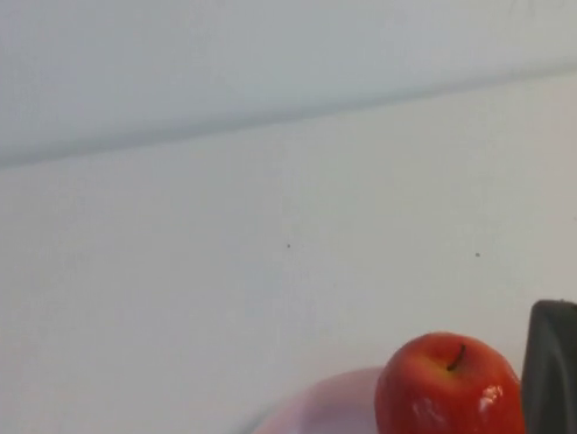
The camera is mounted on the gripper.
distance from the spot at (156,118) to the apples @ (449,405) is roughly 554 mm
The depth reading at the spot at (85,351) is 547 mm.
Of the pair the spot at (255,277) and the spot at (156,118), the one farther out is the spot at (156,118).
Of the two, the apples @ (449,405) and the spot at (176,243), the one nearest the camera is the apples @ (449,405).
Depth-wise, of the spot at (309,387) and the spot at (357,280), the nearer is the spot at (309,387).
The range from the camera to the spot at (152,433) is 472 mm.
